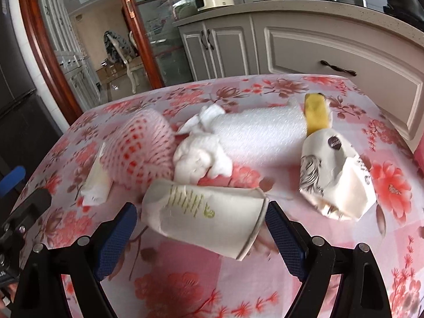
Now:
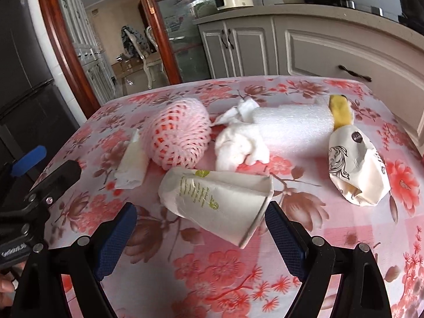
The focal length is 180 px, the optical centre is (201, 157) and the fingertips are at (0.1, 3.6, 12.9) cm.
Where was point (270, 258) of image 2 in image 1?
[230, 282]
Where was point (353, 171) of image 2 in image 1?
[328, 185]
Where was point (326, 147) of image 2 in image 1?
[299, 155]
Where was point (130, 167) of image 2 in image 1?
[94, 184]
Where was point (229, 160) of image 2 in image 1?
[189, 174]
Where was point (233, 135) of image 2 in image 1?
[189, 148]
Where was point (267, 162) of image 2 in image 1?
[230, 175]
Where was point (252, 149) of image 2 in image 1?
[212, 161]
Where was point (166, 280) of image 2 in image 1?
[127, 299]
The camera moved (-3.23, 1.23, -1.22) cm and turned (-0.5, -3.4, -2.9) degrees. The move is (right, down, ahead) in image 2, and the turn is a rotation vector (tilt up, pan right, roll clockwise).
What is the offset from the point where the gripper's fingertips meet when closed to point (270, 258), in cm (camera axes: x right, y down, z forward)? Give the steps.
In image 1: (230, 282)
Lens distortion: too large to triangulate
Estimated depth ≈ 12.1 cm
Right of the camera ≈ 5.7 cm
Down from the camera ≈ 8.2 cm
From the fingertips = (right, down, depth) - fingertips = (5.7, 8.2, 12.1) - (0.1, 3.6, 12.9) = (5.6, 4.6, -0.8) cm
Between the fingers? no
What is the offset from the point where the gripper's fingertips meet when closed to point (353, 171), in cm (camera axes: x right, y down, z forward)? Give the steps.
In image 1: (328, 185)
Lens distortion: too large to triangulate
Estimated depth ≈ 11.0 cm
Right of the camera ≈ 12.8 cm
Down from the camera ≈ 1.2 cm
From the fingertips = (right, down, depth) - fingertips = (12.8, 1.2, 11.0) - (0.1, 3.6, 12.9) = (12.7, -2.4, -1.9) cm
Between the fingers? no
